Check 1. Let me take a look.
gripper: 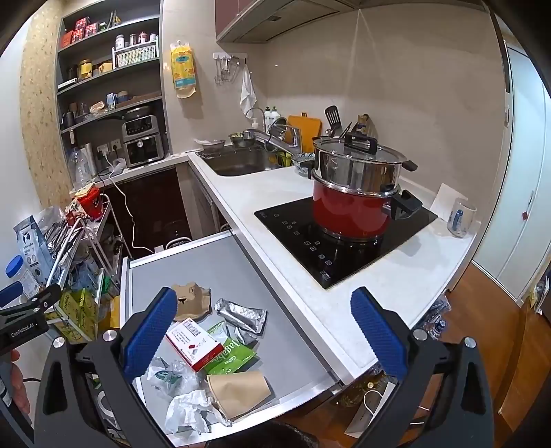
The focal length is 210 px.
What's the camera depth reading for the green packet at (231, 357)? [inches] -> 13.2 in.
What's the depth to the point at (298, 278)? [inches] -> 14.3 in.
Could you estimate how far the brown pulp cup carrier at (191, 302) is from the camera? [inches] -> 16.5 in.
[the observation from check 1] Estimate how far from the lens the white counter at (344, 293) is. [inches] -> 12.9 in.
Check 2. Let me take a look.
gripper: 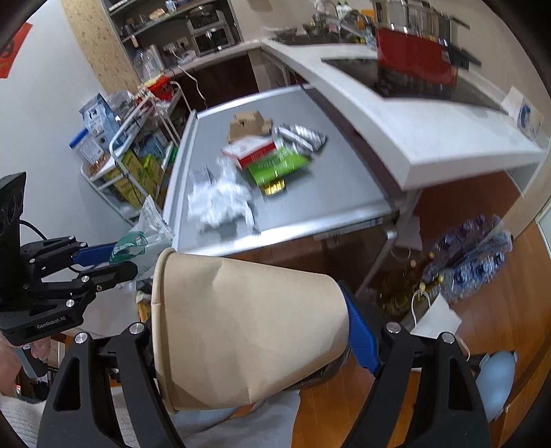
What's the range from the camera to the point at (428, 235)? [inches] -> 25.7 in.
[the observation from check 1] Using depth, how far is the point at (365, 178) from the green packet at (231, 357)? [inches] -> 16.2 in.
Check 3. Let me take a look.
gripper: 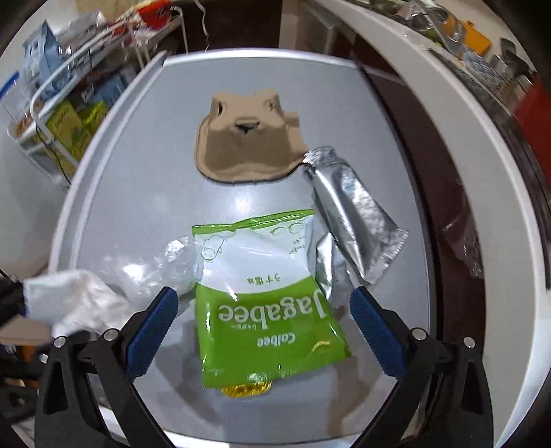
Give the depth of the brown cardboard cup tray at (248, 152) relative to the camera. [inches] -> 6.7 in.
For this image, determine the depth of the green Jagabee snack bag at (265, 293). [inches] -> 5.0 in.
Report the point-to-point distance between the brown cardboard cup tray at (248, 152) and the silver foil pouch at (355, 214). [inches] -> 3.9 in.
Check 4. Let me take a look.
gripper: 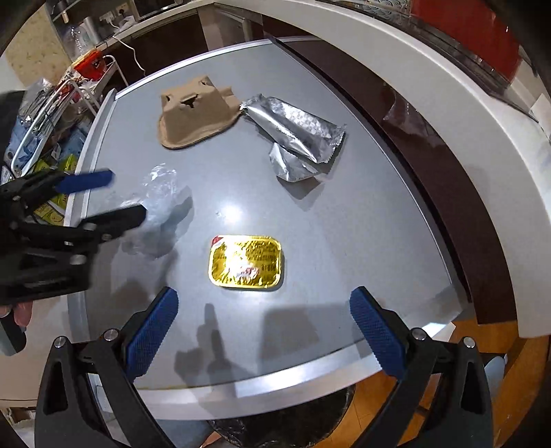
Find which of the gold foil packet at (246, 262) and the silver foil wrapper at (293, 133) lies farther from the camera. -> The silver foil wrapper.
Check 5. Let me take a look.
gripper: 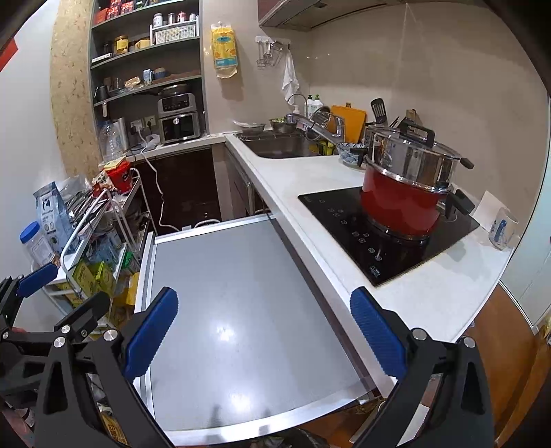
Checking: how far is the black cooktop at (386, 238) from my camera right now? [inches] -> 14.1 in.
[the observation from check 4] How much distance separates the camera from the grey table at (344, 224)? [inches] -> 6.3 in.
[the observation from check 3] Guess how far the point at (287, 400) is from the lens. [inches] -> 4.8 in.
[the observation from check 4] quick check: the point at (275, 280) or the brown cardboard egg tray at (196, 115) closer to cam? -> The point at (275, 280).
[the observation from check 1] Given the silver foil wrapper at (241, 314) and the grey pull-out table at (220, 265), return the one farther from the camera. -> The grey pull-out table.
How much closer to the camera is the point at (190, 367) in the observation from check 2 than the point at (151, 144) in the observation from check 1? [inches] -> 41.6 in.
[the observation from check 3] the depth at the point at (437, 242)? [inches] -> 6.1 in.
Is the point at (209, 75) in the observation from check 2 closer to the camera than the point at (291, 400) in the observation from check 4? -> No.
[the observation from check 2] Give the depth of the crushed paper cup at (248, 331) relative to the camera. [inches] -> 3.0 in.
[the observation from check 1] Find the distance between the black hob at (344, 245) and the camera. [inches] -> 16.7 in.
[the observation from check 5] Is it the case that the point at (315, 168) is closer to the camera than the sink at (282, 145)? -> Yes.
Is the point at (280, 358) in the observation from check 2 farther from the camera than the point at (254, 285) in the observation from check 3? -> No.
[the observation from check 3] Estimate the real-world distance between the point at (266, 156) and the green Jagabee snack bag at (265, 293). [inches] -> 4.4 in.
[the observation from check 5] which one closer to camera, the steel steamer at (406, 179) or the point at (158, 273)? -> The steel steamer at (406, 179).
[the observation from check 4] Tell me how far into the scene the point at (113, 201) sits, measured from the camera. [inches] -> 7.6 in.
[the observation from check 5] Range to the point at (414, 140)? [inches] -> 12.4 in.
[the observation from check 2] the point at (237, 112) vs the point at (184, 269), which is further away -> The point at (237, 112).
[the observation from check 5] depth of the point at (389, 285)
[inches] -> 10.9 in.
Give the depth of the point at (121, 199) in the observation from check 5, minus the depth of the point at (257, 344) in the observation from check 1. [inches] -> 19.9 in.
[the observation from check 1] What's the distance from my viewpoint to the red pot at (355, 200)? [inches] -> 15.0 in.
